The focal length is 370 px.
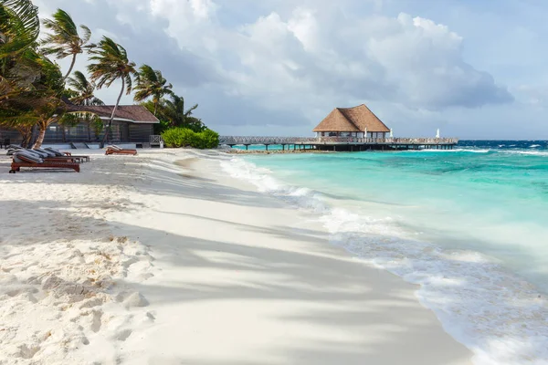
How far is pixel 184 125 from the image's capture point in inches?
1591

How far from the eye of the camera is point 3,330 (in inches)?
93.0

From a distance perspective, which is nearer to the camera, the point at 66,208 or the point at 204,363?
the point at 204,363

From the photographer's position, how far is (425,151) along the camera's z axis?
64.8m

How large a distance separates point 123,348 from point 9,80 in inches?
464

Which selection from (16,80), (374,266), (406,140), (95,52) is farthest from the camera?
(406,140)

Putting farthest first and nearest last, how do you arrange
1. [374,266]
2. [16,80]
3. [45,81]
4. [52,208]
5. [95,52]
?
[95,52] > [45,81] > [16,80] > [52,208] > [374,266]

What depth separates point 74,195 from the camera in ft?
24.2

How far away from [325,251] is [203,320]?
8.11 ft

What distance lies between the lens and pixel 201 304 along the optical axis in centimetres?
304

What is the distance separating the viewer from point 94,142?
102 feet

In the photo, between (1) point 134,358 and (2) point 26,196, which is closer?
(1) point 134,358

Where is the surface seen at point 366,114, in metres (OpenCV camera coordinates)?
(14.02, -10.29, 55.94)

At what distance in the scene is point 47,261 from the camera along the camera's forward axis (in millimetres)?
3602

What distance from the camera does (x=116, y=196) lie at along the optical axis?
7543 millimetres

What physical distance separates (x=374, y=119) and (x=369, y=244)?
52.7m

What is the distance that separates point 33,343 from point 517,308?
13.0 feet

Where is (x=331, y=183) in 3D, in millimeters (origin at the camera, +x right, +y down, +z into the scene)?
(2346, 55, 14961)

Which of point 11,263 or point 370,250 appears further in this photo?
point 370,250

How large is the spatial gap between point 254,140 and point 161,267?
4649 cm

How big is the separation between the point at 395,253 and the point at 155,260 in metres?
3.14

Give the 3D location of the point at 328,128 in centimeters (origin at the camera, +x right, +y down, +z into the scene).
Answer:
(794, -794, 5403)

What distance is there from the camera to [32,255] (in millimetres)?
3752
